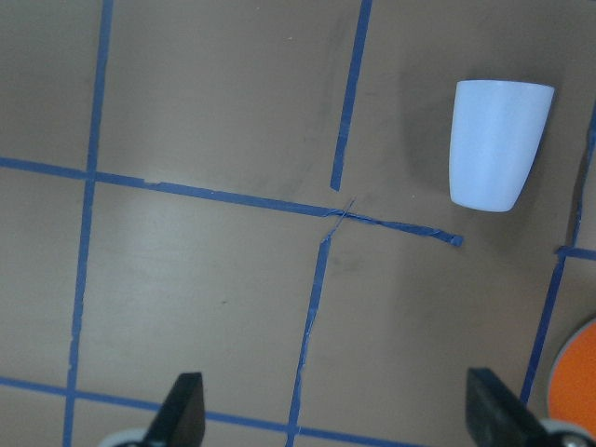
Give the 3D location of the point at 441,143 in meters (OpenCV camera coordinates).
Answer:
(0.141, -0.079, 0.431)

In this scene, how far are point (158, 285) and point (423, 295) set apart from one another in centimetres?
27.9

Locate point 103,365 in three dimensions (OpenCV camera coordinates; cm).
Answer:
(-21.6, 15.6, 47.5)

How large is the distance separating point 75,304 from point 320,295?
26.3 cm

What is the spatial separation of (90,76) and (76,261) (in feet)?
0.623

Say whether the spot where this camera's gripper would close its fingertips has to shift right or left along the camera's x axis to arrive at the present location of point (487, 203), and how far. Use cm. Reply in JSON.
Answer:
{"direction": "right", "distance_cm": 15.3}

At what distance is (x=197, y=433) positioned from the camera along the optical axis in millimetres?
137

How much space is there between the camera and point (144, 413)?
1.581ft

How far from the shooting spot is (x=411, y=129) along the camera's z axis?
42.9cm

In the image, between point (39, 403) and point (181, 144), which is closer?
point (181, 144)

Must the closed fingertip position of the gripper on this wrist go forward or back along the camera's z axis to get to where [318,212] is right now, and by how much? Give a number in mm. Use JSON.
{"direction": "forward", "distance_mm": 283}

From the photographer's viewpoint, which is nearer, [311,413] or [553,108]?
[553,108]

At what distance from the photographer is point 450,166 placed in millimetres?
404

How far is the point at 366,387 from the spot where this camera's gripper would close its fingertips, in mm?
338

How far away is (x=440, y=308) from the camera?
0.454 meters

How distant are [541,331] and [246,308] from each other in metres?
0.312

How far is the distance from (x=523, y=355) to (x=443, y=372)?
0.283 feet

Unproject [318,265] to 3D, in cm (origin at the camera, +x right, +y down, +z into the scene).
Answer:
(1.9, 4.4, 45.2)

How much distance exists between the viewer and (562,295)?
0.448 meters

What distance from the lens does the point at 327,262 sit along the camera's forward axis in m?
0.451

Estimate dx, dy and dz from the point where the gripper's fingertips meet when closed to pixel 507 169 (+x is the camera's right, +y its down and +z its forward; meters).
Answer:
(0.166, -0.104, 0.210)

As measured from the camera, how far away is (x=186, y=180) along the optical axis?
1.450 feet

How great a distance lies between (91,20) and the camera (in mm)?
421

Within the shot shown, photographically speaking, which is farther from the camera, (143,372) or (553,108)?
(143,372)
